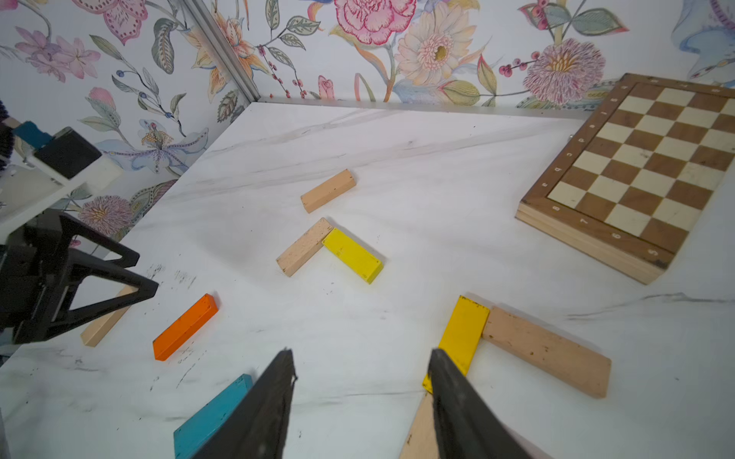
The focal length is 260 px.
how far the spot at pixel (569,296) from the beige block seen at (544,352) 2.6 inches
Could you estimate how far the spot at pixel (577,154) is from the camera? 11.6 inches
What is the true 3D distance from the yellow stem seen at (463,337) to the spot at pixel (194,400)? 12.5 inches
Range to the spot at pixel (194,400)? 12.0 inches
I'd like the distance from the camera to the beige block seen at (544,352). 8.7 inches
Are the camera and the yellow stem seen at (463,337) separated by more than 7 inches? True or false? true
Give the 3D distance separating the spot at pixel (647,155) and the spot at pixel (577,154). 2.3 inches
